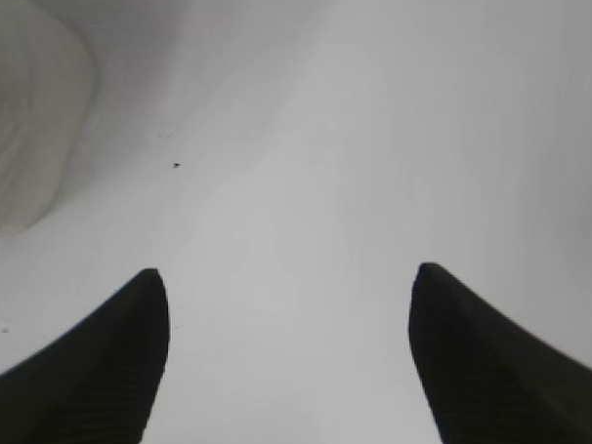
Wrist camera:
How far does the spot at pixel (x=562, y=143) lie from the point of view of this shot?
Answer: 29.4 cm
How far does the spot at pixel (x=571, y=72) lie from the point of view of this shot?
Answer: 29.1 cm
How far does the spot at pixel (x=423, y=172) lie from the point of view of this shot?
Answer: 29.4 cm
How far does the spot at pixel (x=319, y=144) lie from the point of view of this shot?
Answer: 29.3 cm
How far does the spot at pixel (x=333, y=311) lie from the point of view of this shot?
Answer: 29.8 cm
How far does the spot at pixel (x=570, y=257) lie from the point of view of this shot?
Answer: 29.8 cm
